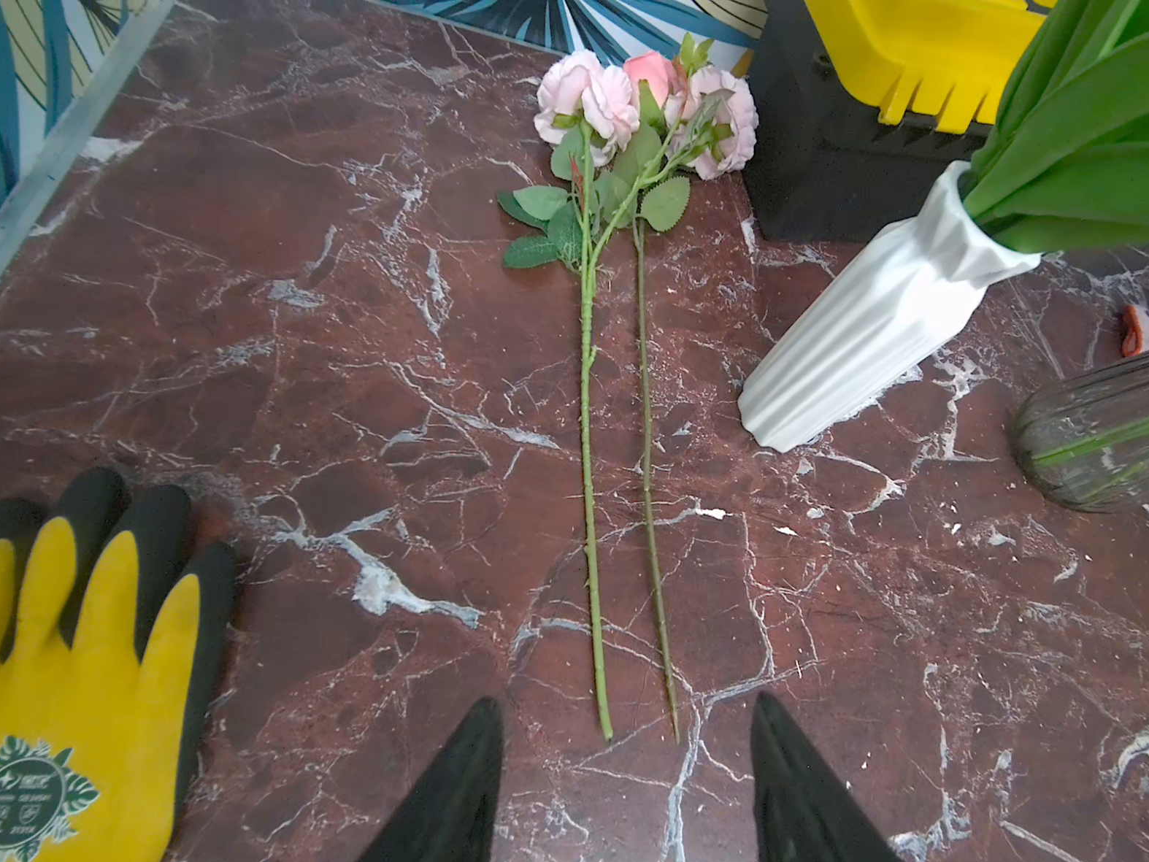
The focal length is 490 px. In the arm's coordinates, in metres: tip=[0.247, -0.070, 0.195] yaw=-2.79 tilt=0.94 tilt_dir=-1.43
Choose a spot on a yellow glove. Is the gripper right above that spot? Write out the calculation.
Yellow glove: at (54, 682)
Spot straight below the gripper: (522, 695)
Offset right in the picture ~ -0.193 m
Offset up in the picture ~ 0.005 m
Picture right, in the arm's axes = (cos(yaw), sin(yaw)) = (cos(-2.79), sin(-2.79)) = (-0.939, -0.344)
Picture up, in the arm's axes = (-sin(yaw), cos(yaw)) = (0.344, -0.939)
Move = offset right * picture right + offset up * picture up = -0.193 * (-0.939, -0.344) + 0.005 * (0.344, -0.939) = (0.183, 0.062) m
New position = tip + move = (0.247, -0.070) + (0.183, 0.062) = (0.430, -0.008) m
Distance to move = sqrt(0.183**2 + 0.062**2) = 0.193 m
Lined up (within 0.02 m)? 0.193 >= 0.02, so no
